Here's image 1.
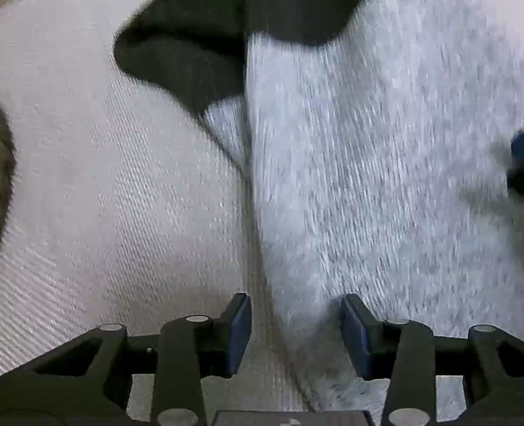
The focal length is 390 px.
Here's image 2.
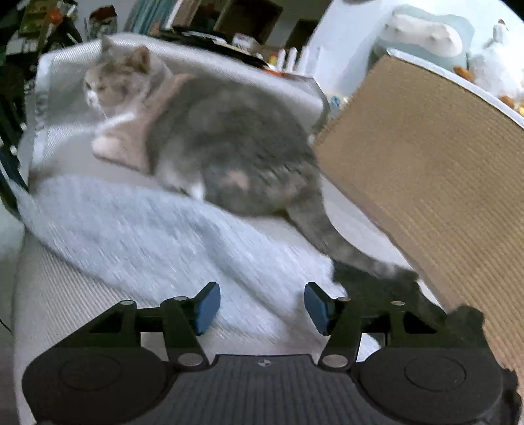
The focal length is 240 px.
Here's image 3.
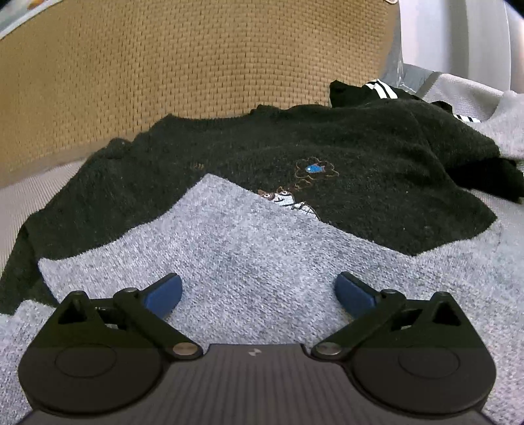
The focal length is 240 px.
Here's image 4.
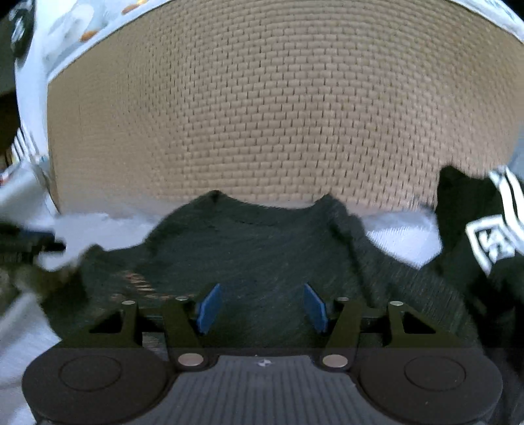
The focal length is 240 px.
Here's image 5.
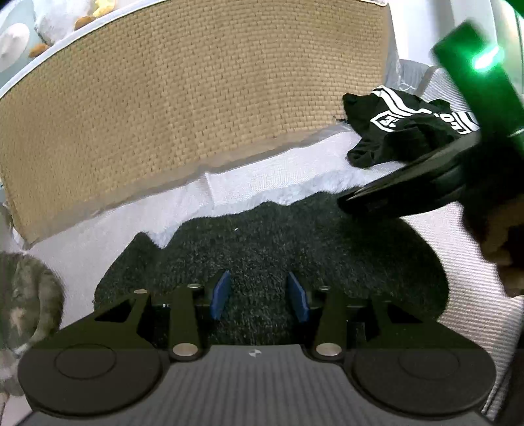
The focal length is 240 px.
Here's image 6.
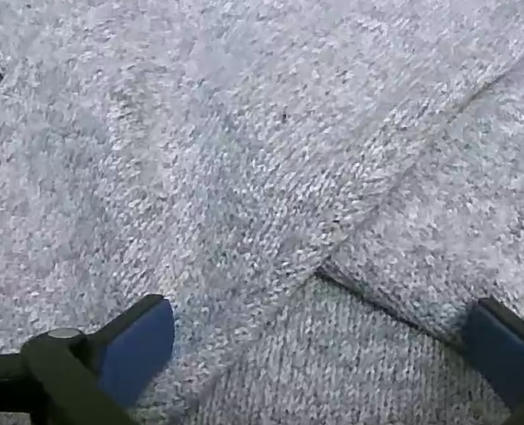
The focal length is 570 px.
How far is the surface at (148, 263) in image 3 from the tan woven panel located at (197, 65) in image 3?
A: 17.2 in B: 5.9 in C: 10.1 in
A: 17.2 in
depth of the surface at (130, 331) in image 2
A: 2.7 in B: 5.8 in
A: 2.7 in
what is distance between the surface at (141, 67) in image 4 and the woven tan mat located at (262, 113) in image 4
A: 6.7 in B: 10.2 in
B: 10.2 in
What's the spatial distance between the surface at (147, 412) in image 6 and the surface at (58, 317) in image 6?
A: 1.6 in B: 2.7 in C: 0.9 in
A: 1.6 in
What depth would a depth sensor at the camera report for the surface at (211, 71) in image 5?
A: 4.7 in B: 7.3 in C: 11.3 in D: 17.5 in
D: 17.5 in
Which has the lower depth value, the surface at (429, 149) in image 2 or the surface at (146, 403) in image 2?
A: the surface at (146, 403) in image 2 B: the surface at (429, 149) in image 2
A: the surface at (146, 403) in image 2
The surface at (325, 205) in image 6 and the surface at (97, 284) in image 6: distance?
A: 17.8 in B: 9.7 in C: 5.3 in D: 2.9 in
D: 2.9 in
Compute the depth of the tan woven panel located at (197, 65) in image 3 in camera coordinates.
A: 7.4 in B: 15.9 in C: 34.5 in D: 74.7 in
B: 15.9 in
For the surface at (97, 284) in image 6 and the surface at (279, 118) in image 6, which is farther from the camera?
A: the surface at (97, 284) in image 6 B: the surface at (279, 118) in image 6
B: the surface at (279, 118) in image 6
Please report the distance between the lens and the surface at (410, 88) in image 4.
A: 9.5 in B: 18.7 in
A: 9.5 in
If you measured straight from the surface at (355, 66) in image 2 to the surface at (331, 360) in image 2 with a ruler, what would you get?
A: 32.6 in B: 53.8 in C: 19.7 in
A: 32.6 in
